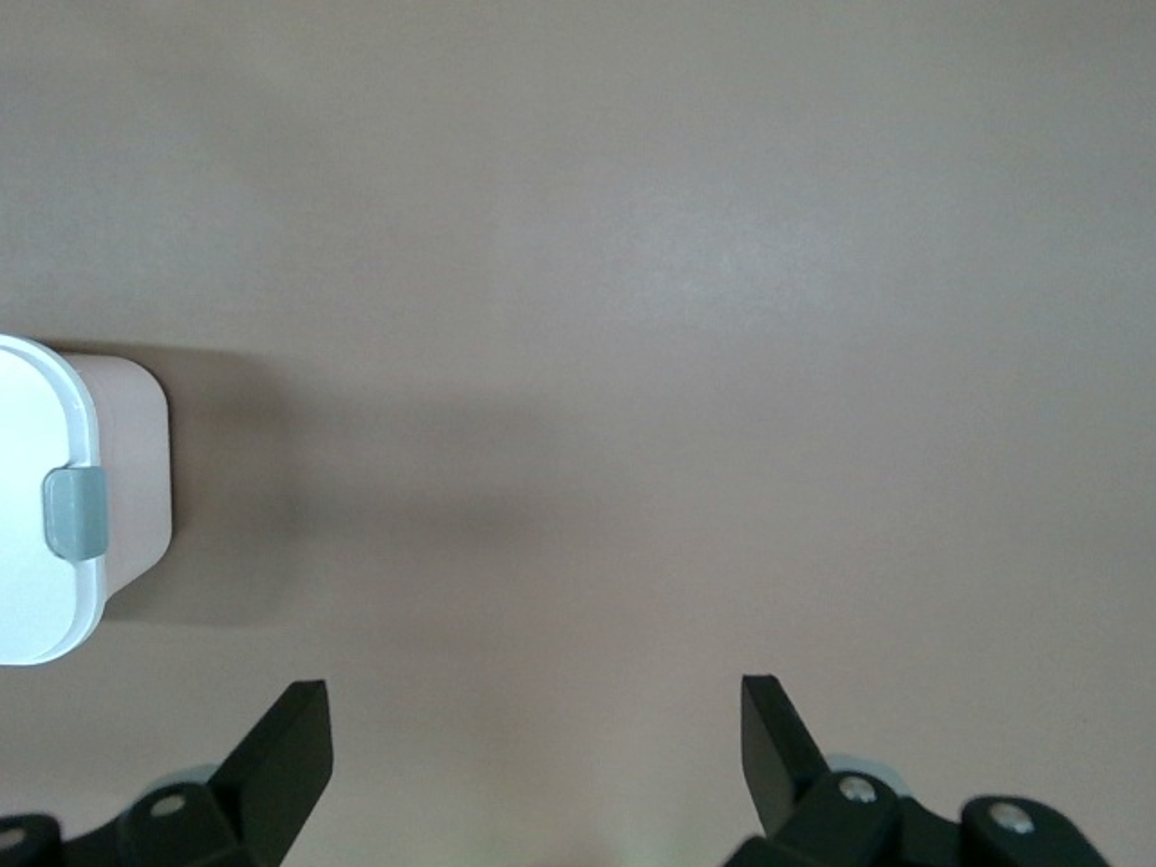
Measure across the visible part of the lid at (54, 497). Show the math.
Physical span ≈ 21.9 cm
Edges: (54, 354), (54, 658)
Span in pixels = 658 - 354 = 304 px
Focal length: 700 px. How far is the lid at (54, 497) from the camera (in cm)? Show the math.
Depth = focal length × physical span / span in pixels = 700 × 21.9 / 304 = 50.4 cm
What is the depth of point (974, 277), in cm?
59.0
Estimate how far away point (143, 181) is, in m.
0.586
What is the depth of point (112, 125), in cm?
57.8
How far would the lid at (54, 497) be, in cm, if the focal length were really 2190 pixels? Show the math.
Depth = focal length × physical span / span in pixels = 2190 × 21.9 / 304 = 157.8 cm
